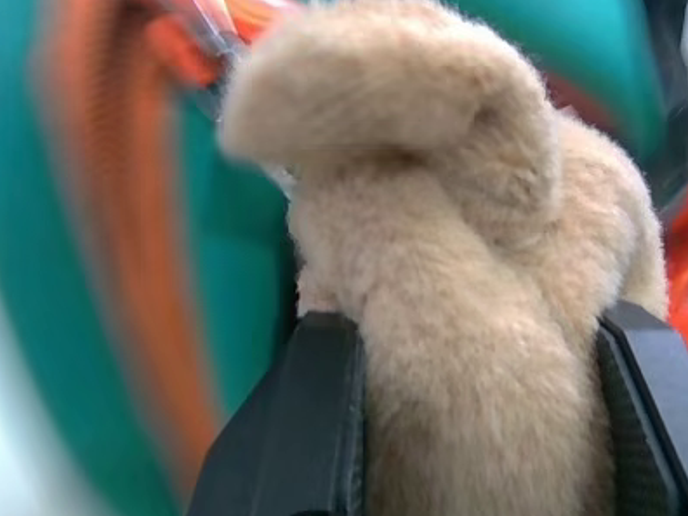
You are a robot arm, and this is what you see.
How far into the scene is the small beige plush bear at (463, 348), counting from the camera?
7.4 centimetres.
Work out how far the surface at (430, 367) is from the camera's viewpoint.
7.3 centimetres.
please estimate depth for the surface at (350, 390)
7.1 centimetres.
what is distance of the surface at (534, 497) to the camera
7.0 centimetres.
